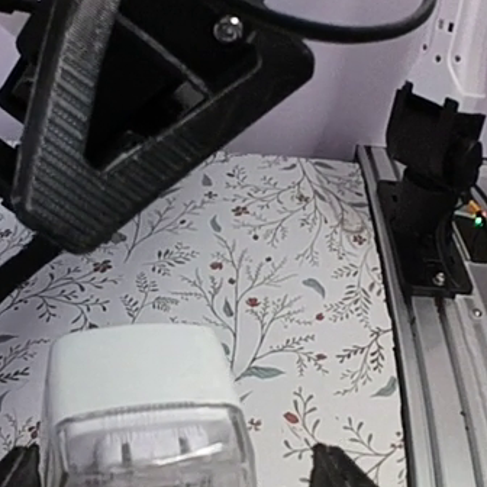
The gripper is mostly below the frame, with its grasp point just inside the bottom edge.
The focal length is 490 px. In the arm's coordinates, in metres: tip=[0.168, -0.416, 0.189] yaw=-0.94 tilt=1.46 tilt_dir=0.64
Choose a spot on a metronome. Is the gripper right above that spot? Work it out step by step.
Metronome: at (144, 447)
Going straight down, the gripper lands at: (177, 472)
Error right in the image ≈ -0.006 m
Error up in the image ≈ 0.000 m
Image right, in the arm's axes = (cos(yaw), sin(yaw)) = (cos(-0.94), sin(-0.94)) = (0.590, -0.808)
Image up, in the arm's axes = (-sin(yaw), cos(yaw)) = (0.808, 0.590)
Move = error right × image right + error up × image up = -0.006 × (0.590, -0.808) + 0.000 × (0.808, 0.590) = (-0.004, 0.005) m
Target = tip + move = (0.168, -0.416) + (-0.004, 0.005) = (0.164, -0.411) m
Length of the move = √((-0.004)² + 0.005²) = 0.006 m
Lined up (within 0.02 m)? 0.006 < 0.02, so yes
